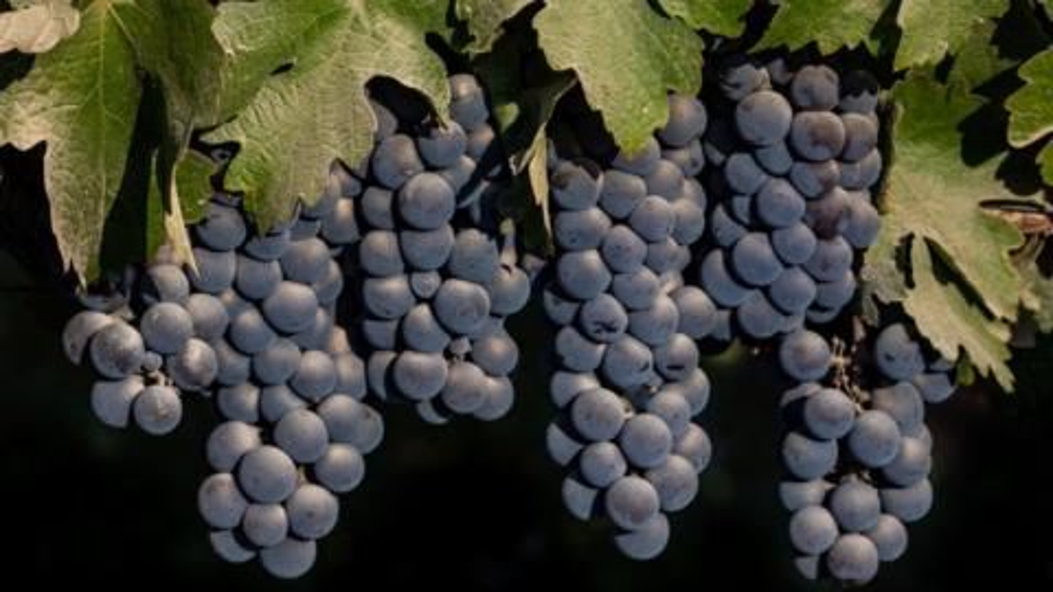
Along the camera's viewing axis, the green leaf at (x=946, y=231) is seventy-nine centimetres out.
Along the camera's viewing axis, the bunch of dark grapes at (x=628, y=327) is seventy-eight centimetres out.
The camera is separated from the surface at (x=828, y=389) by eighty centimetres.
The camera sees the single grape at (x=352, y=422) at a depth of seventy-seven centimetres.
